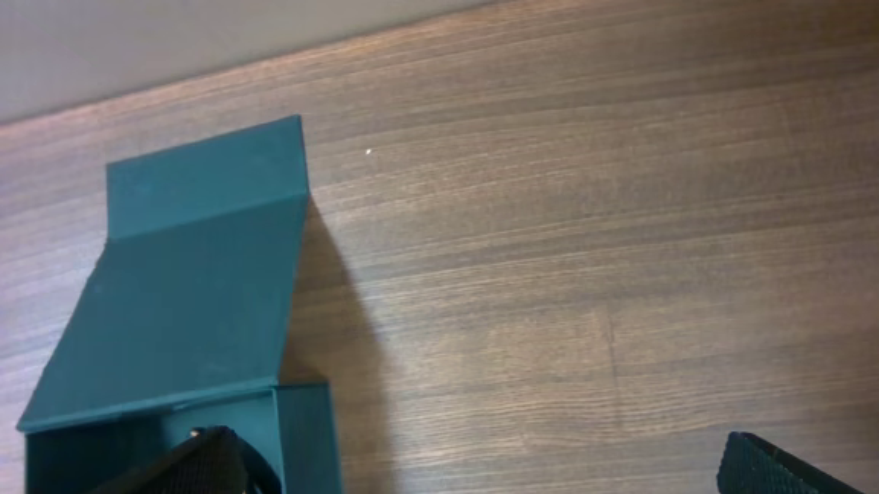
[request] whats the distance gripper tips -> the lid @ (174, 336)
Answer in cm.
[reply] Approximately 36.0cm.
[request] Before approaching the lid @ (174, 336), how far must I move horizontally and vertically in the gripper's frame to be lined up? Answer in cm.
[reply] Left by 23.4cm, down by 12.5cm.
